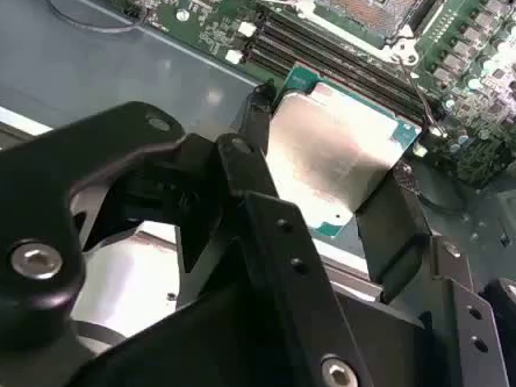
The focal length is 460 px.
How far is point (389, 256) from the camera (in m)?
0.133
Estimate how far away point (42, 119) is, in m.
0.179
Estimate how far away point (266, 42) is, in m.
0.302
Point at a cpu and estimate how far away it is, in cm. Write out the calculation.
Location: (336, 152)
Opposite edges: (279, 106), (375, 187)
Span in pixels = √((375 − 279)² + (187 − 106)²) = 126 px
Physical span ≈ 4.1 cm
Distance from the camera = focal length × physical span / span in pixels = 460 × 4.1 / 126 = 15.0 cm
